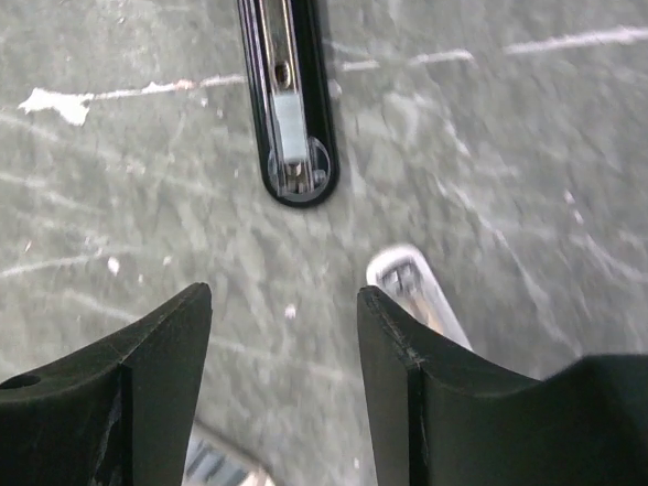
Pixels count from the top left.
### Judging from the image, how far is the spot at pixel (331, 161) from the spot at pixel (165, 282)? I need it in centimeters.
around 10.6 centimeters

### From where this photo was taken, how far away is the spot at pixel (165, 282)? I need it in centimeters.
around 24.6 centimeters

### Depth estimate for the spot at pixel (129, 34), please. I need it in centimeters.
around 21.4 centimeters

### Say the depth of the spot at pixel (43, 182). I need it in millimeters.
around 233 millimeters

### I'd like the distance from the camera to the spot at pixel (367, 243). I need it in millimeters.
around 238 millimeters

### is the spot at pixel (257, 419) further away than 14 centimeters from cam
yes

